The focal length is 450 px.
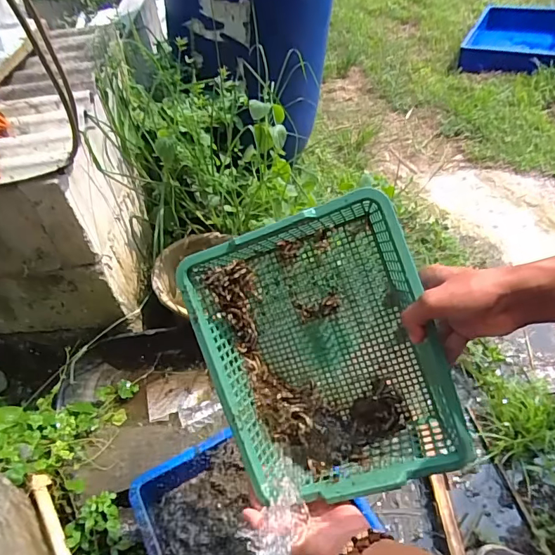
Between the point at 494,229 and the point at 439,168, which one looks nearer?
the point at 494,229

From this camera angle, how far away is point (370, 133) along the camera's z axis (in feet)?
6.19

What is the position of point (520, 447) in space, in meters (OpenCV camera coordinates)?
(0.526, 0.368, 0.976)

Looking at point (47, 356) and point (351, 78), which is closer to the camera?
point (47, 356)

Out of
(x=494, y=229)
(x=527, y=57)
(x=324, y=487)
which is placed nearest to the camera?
(x=324, y=487)

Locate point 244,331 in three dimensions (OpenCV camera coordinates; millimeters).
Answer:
(-39, 65, 540)

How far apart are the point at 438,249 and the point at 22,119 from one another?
1.14 meters

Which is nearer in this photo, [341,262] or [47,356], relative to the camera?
[341,262]

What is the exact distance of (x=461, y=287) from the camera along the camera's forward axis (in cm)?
39.0

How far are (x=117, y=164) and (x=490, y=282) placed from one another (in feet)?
2.90

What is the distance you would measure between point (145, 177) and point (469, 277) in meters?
0.92

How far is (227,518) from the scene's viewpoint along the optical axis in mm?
780

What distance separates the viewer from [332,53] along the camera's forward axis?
95.56 inches

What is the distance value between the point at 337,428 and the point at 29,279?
0.73 meters

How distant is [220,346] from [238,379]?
47 millimetres

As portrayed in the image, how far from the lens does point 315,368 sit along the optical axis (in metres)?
0.53

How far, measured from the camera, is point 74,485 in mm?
884

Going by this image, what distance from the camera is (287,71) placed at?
1.24 meters

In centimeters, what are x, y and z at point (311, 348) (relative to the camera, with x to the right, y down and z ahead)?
(4.0, 8.4, 53.0)

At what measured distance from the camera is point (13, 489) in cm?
79.2

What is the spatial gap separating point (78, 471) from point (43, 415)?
13.7cm

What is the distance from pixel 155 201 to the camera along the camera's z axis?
3.922 feet

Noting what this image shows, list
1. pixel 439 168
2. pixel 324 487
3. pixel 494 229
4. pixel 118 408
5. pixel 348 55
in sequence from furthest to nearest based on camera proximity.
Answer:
pixel 348 55
pixel 439 168
pixel 494 229
pixel 118 408
pixel 324 487
